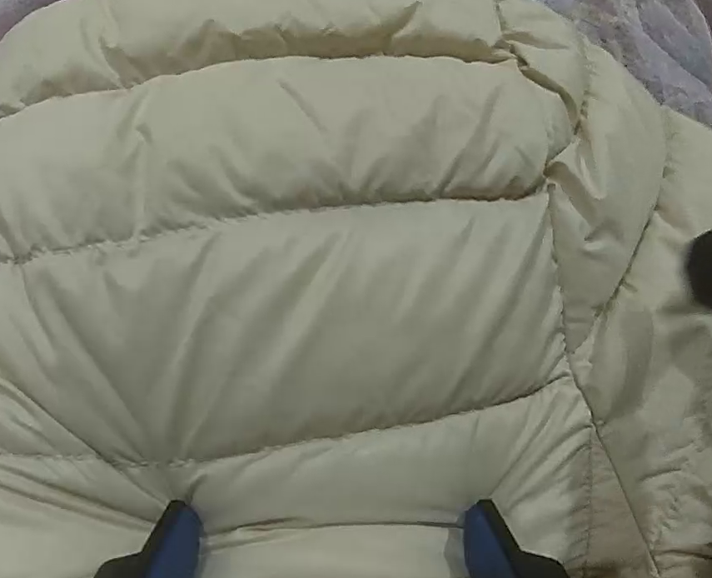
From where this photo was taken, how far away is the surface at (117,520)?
About 4.0in
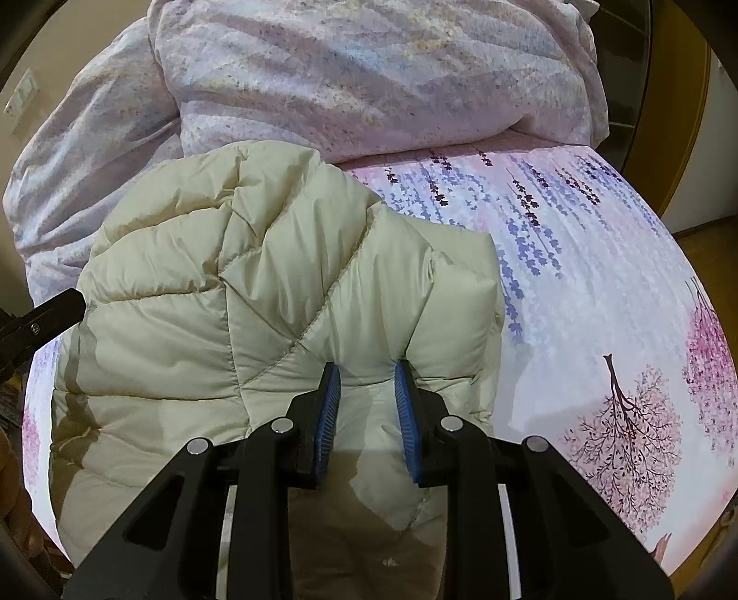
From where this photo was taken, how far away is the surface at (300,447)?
About 2.7in
